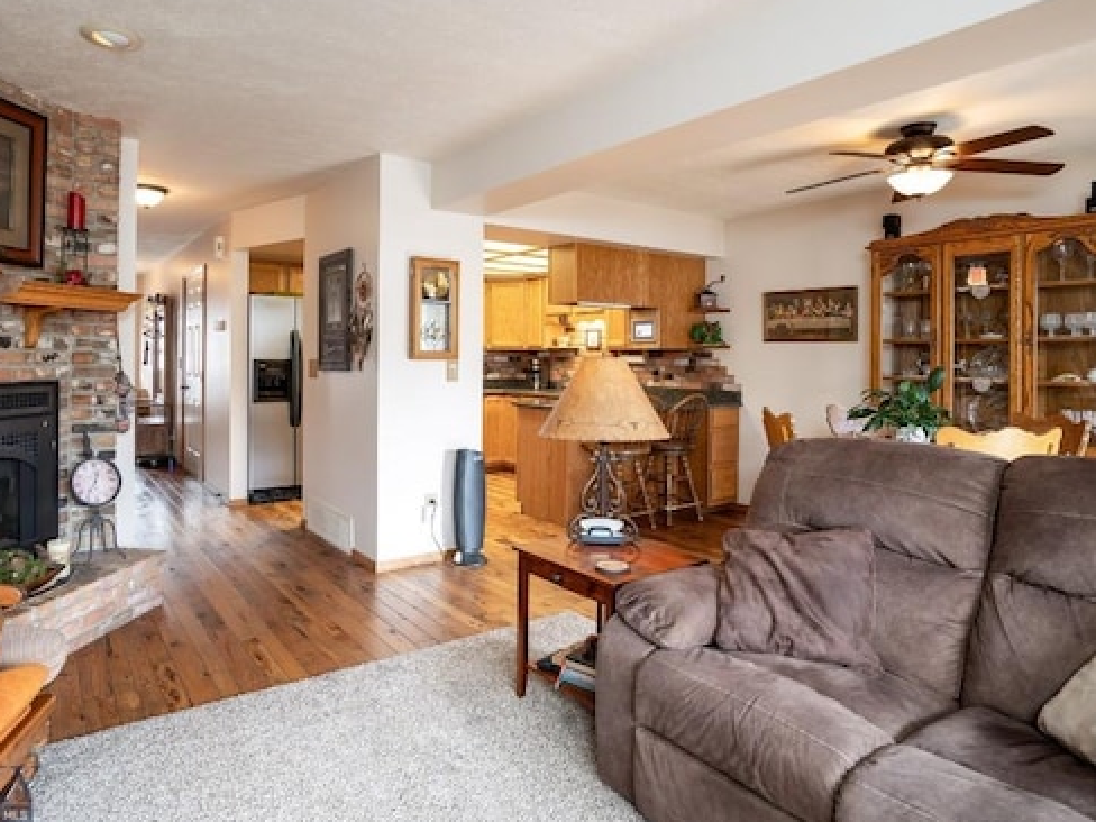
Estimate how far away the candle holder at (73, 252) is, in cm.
337.9
